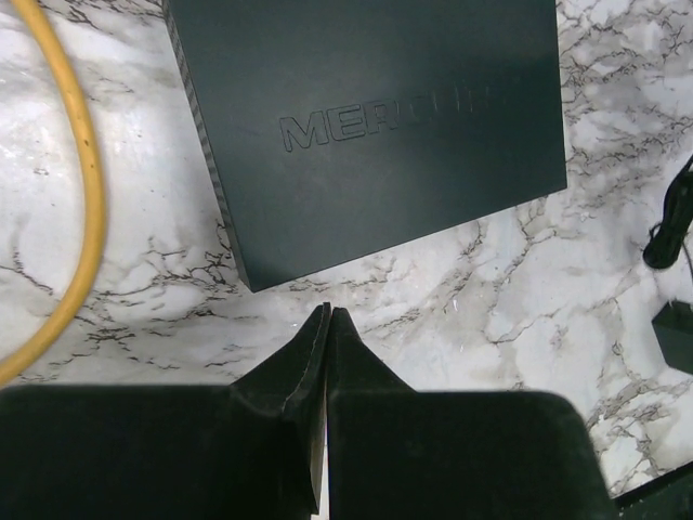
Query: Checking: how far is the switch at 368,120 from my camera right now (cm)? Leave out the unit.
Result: 16
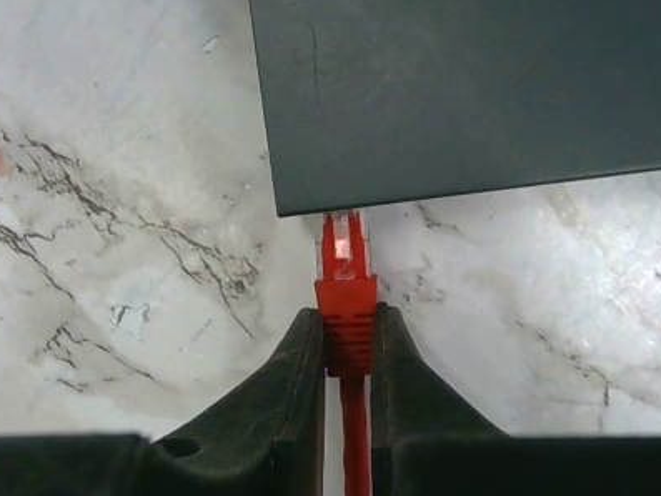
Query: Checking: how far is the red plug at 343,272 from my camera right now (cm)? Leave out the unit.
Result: 14
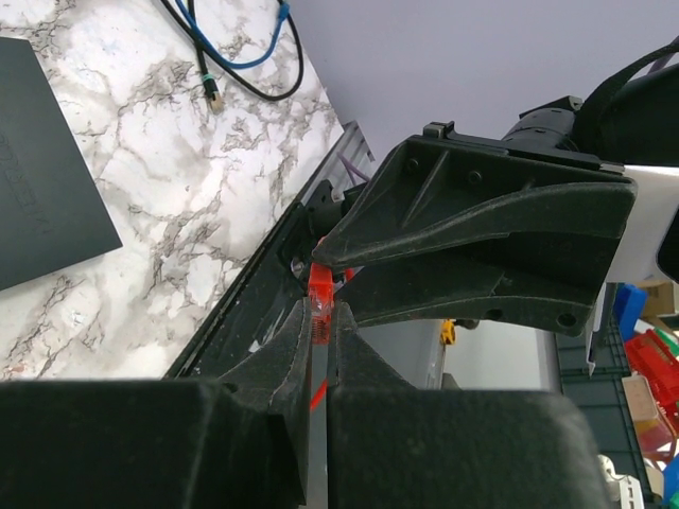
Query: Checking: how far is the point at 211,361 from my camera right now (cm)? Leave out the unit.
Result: 41
